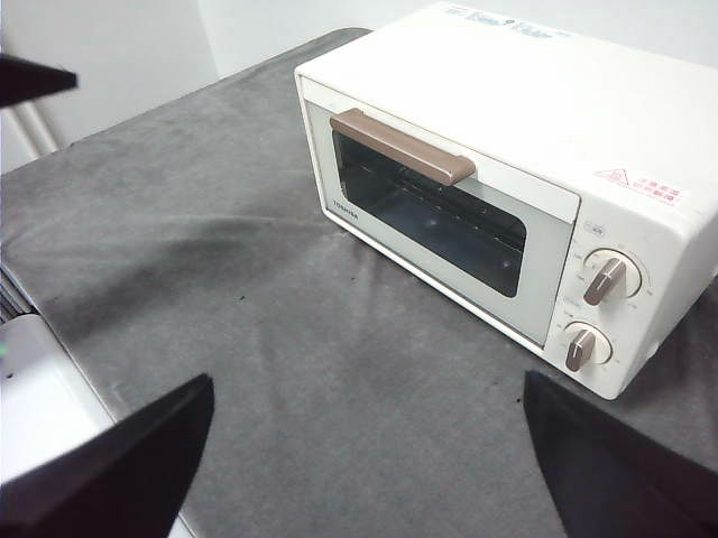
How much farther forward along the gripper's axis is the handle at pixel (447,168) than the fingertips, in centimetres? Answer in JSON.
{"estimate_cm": 25.3}
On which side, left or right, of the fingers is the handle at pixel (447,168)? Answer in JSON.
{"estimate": "right"}
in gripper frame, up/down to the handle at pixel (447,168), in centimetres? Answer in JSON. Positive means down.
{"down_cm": -0.8}
